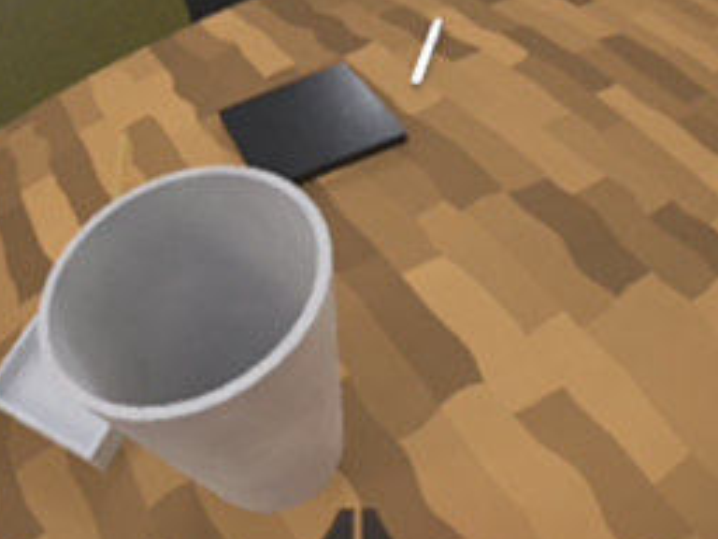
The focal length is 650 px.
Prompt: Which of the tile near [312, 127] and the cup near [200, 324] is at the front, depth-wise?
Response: cup

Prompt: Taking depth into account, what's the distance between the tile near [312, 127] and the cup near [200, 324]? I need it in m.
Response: 0.159

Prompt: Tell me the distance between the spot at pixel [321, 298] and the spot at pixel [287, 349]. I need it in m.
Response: 0.015

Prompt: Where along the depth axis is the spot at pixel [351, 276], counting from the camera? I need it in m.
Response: 0.290

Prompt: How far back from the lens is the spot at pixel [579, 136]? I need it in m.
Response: 0.334

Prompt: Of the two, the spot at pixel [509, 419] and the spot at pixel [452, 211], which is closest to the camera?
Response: spot at pixel [509, 419]

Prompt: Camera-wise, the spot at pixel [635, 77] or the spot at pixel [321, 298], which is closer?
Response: spot at pixel [321, 298]

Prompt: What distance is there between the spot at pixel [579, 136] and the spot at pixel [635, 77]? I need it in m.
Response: 0.075

